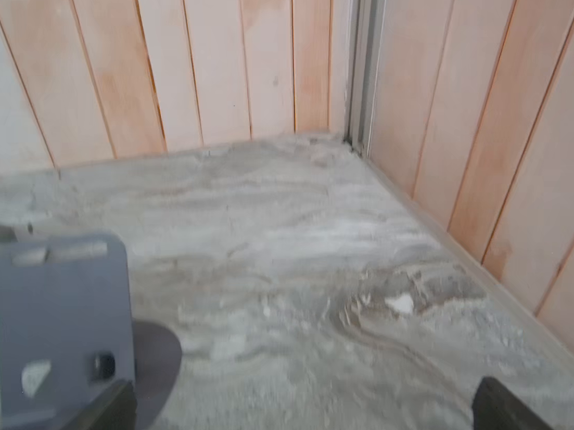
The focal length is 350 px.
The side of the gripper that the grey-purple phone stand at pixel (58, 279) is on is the left.
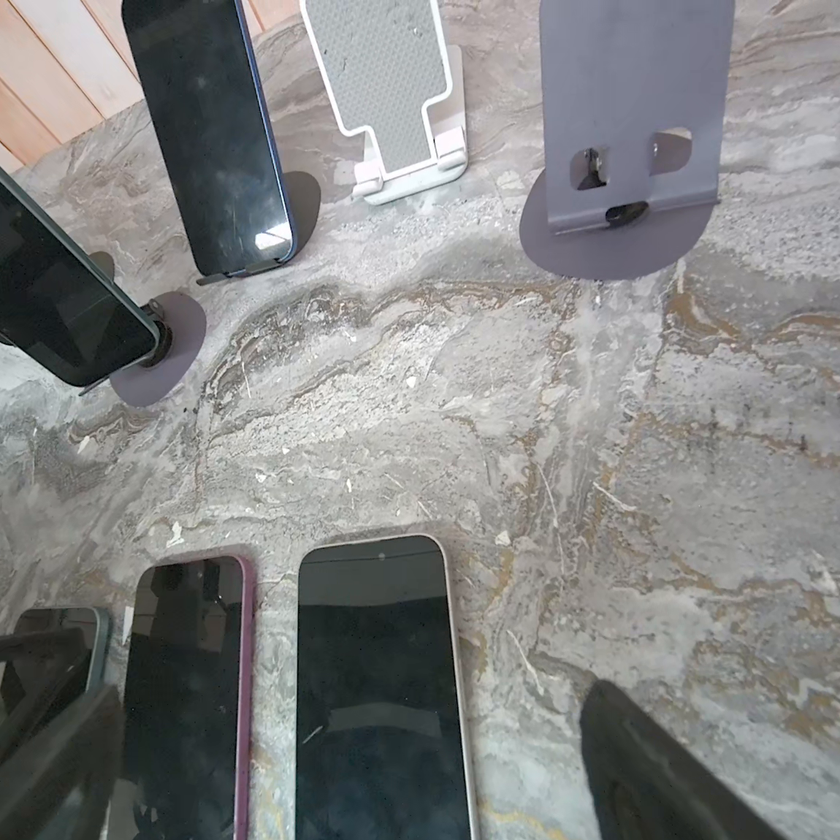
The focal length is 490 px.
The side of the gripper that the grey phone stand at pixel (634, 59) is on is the right.
